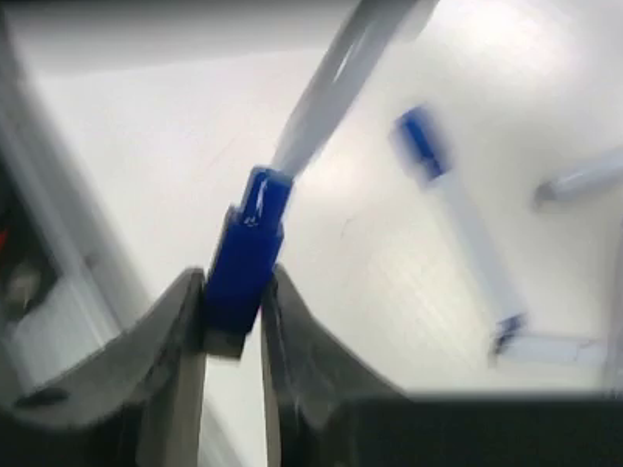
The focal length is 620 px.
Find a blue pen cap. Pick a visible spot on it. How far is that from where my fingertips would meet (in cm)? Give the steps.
Where the fingertips would meet: pixel (234, 277), depth ≈ 14.9 cm
Blue pen cap: pixel (424, 146), depth ≈ 27.3 cm
Forward = object depth - fingertip depth = 27.3 - 14.9 = 12.4 cm
Right of the fingertips ≈ 8.0 cm
Down from the fingertips ≈ -4.2 cm
Distance = √(forward² + right² + down²) = √(12.4² + 8.0² + (-4.2)²) = 15.3 cm
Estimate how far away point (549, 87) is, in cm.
24.6
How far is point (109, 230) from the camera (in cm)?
40.5
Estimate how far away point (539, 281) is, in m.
0.24
